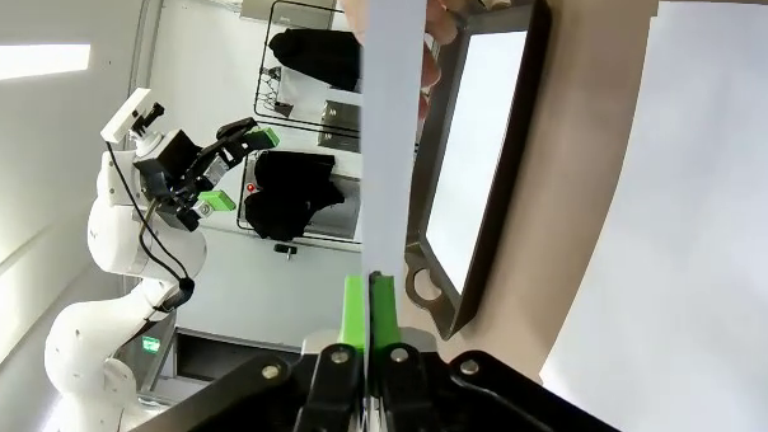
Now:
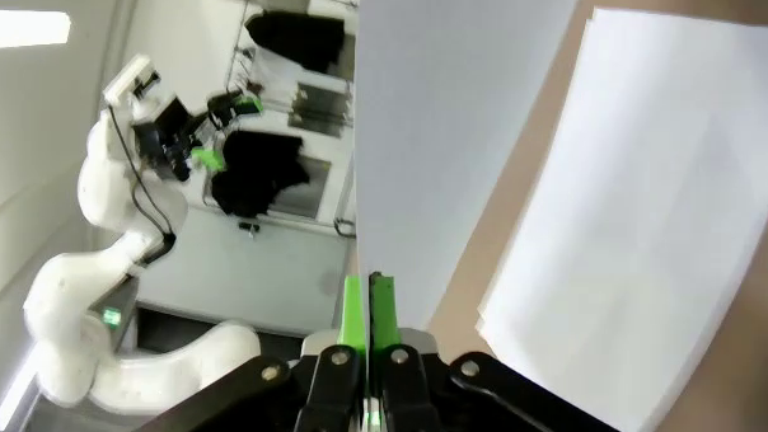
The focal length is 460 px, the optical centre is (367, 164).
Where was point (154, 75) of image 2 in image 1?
[157, 108]
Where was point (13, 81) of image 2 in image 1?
[36, 115]
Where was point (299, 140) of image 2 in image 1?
[331, 158]
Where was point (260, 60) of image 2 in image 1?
[286, 80]
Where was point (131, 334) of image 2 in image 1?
[171, 361]
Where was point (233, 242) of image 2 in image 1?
[270, 265]
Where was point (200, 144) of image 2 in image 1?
[208, 183]
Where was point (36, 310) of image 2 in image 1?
[54, 360]
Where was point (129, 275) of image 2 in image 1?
[150, 320]
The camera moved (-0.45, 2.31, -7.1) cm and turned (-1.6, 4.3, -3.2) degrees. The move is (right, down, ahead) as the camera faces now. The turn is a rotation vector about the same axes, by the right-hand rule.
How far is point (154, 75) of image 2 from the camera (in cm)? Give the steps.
In image 1: (157, 108)
Lens distortion: too large to triangulate
Depth by eye ≈ 54.8 cm
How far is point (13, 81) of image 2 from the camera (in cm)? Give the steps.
In image 1: (36, 115)
Lens distortion: too large to triangulate
Depth by eye ≈ 232.6 cm
